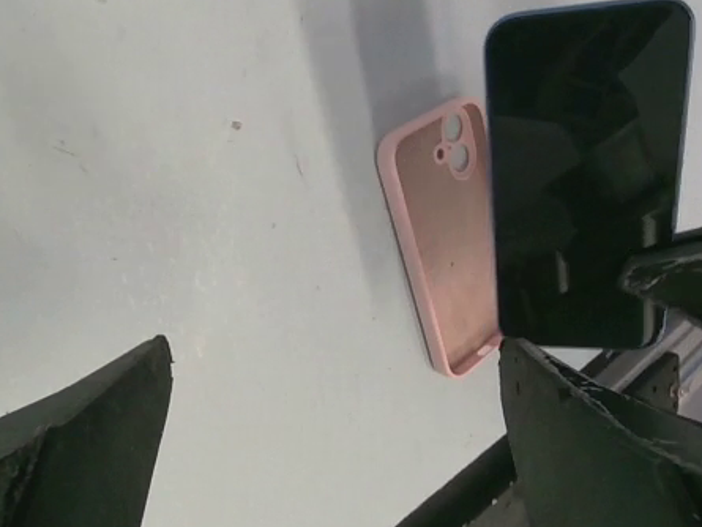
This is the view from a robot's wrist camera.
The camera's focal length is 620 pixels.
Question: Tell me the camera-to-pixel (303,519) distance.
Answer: 316 mm.

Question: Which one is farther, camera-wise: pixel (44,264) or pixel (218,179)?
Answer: Pixel (218,179).

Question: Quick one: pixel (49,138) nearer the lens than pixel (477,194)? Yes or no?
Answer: Yes.

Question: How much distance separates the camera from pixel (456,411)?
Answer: 386 mm.

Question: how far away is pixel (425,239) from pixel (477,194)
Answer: 51 mm.

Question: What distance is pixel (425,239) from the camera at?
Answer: 338 mm.

